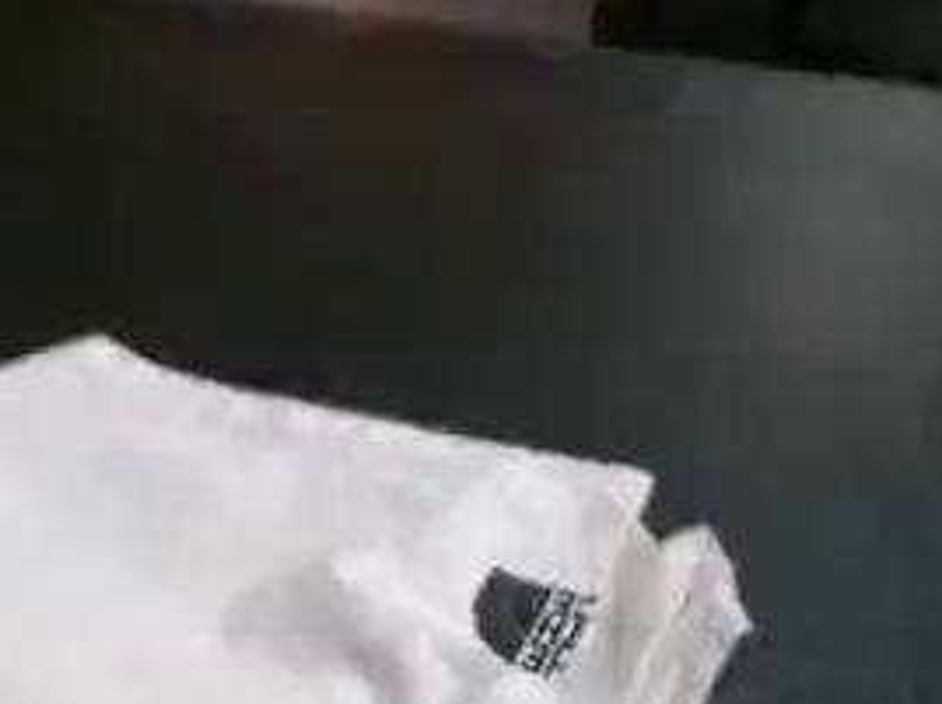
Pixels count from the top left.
From this photo, how wide is the small dark printed logo? I need it in mm. 24 mm, roughly.
Say the depth of the small dark printed logo. I need it in mm. It's about 260 mm away.
